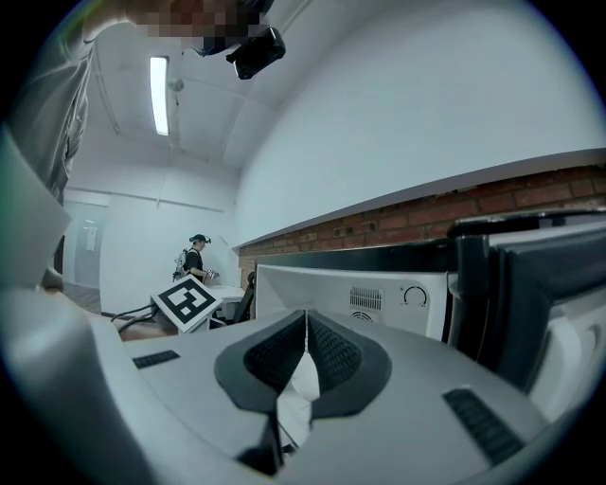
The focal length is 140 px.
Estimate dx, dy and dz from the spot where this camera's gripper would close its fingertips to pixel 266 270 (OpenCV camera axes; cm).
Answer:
(-9.5, 2.5, 25.8)

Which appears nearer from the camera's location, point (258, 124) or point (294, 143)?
point (294, 143)

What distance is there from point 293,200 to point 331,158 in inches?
13.09

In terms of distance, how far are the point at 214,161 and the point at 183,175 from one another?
2.348 feet

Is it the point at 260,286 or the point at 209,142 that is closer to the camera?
the point at 260,286

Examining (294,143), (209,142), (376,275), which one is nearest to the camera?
(376,275)

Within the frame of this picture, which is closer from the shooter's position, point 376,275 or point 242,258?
point 376,275

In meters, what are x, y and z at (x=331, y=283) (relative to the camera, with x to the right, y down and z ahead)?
(0.079, 0.129, 0.416)

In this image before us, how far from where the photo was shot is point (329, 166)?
0.605 meters

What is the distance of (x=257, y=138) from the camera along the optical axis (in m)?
2.000

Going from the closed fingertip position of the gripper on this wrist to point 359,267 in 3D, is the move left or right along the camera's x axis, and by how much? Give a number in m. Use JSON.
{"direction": "right", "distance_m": 0.055}

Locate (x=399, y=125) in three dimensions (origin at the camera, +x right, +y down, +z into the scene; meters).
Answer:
(0.307, -0.379, 0.341)

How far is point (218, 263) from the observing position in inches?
96.85

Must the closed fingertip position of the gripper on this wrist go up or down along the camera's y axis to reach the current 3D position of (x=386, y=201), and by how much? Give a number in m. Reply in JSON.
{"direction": "up", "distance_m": 0.185}

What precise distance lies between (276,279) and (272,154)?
52.63 inches

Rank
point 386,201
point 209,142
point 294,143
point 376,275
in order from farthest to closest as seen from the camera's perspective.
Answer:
point 209,142, point 294,143, point 386,201, point 376,275

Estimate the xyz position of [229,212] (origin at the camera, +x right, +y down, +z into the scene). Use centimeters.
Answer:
(-154.0, -57.6, 267.2)

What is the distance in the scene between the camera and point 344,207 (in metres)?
0.516

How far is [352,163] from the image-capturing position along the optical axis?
0.497 meters

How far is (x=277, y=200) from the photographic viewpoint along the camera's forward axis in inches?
39.66

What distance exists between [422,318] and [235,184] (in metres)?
3.375

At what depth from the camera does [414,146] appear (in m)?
0.311

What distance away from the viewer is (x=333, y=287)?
40.7 cm

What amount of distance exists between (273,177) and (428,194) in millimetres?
1115

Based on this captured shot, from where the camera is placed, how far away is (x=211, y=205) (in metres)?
2.476

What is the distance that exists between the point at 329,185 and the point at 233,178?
2930 mm

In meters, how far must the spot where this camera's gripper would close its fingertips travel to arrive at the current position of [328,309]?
0.351
